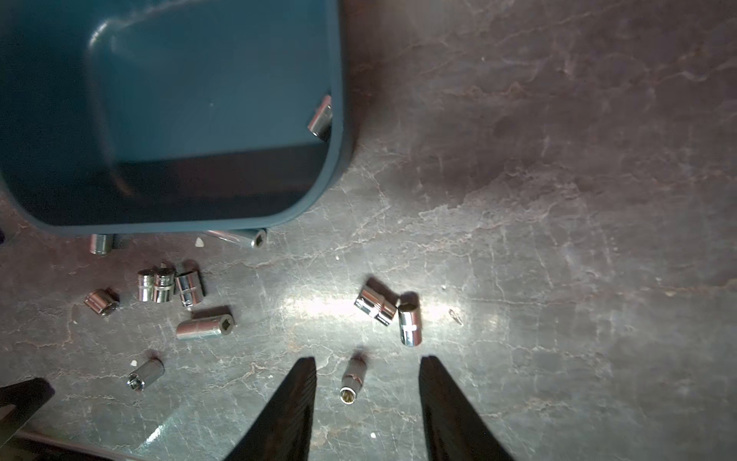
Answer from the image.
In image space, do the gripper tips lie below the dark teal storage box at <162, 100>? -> Yes.
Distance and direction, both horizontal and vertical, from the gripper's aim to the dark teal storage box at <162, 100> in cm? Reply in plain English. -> 16.4 centimeters left and 8.0 centimeters up to line up with the dark teal storage box.
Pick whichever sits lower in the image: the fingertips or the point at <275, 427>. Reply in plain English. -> The point at <275, 427> is lower in the image.
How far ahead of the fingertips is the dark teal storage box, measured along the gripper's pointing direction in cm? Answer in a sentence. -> It's 16.5 centimeters.
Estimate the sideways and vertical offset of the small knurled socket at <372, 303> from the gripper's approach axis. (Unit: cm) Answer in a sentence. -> The in-plane displacement from the gripper axis to the small knurled socket at <372, 303> amounts to 0.6 centimeters right and 4.2 centimeters down.
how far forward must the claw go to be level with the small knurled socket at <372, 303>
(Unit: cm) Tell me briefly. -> Estimated 8.2 centimeters.
